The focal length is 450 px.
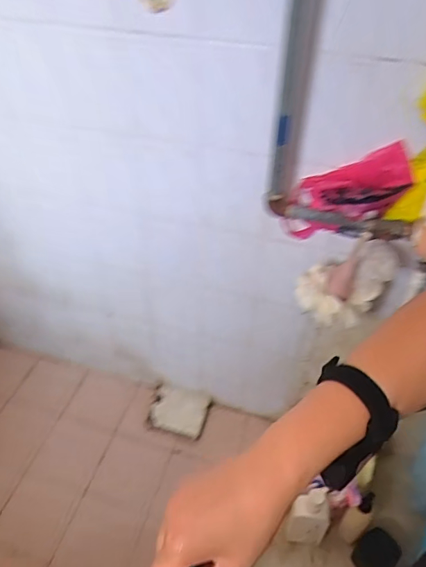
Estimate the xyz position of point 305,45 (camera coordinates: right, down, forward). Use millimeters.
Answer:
(146, -376, 705)

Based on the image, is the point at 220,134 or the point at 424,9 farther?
the point at 220,134

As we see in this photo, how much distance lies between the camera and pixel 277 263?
1.136 metres

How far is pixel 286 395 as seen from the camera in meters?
1.493

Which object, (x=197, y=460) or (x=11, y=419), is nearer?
(x=197, y=460)

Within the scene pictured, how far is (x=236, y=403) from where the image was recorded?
5.355ft

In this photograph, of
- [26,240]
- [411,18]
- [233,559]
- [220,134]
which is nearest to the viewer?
[233,559]

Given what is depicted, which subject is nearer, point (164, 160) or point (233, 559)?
point (233, 559)

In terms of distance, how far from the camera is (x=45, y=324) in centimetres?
168.2

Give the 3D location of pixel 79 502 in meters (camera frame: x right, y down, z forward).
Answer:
(-0.412, 0.677, 1.375)

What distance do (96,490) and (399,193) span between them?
1.233 meters

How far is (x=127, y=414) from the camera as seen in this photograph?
1653 mm

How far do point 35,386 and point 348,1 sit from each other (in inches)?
63.50

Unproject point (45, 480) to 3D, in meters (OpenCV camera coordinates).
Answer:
(-0.528, 0.620, 1.406)

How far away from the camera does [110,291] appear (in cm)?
146.0

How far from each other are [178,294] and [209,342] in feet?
0.625

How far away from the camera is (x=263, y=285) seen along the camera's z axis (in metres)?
1.187

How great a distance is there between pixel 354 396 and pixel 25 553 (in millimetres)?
1366

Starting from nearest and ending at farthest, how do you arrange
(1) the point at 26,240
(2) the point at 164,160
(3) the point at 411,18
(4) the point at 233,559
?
(4) the point at 233,559, (3) the point at 411,18, (2) the point at 164,160, (1) the point at 26,240

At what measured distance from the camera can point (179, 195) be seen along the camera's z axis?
1.128 metres

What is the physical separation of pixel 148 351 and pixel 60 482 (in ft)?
1.639

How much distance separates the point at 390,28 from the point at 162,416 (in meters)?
1.322

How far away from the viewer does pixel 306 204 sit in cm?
94.1
